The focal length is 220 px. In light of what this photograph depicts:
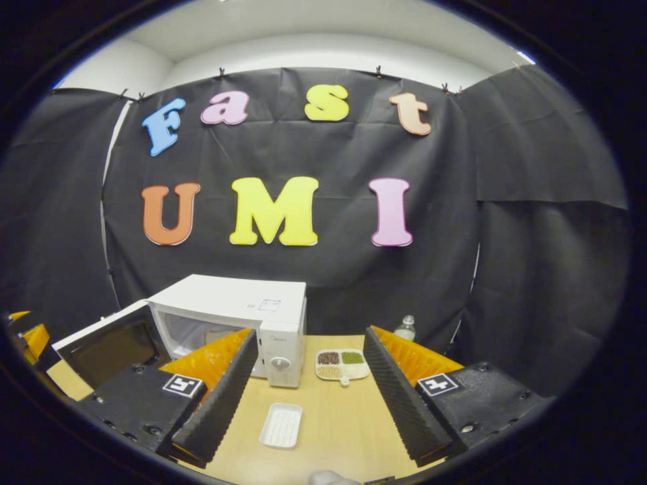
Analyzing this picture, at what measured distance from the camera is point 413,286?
33.45 inches

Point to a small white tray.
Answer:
(281, 426)

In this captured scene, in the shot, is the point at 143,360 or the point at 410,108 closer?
the point at 143,360

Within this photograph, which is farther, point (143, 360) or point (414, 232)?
point (414, 232)

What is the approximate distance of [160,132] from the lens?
2.275ft

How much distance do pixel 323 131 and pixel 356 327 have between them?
959 millimetres

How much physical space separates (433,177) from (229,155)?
2.839ft

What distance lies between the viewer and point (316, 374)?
511mm

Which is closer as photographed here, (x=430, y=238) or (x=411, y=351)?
(x=411, y=351)

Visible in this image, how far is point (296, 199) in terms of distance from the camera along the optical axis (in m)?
0.821

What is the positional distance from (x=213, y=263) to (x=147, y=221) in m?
0.425

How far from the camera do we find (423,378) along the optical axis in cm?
7.5

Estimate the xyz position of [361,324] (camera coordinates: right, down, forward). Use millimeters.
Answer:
(171, 399, 864)

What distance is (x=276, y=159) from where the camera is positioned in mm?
803

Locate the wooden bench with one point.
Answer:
(335, 431)

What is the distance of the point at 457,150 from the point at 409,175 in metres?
0.336

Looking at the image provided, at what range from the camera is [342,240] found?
0.831m

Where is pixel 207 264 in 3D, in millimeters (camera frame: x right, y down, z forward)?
(-487, 104, 816)

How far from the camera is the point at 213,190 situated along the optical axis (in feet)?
2.576
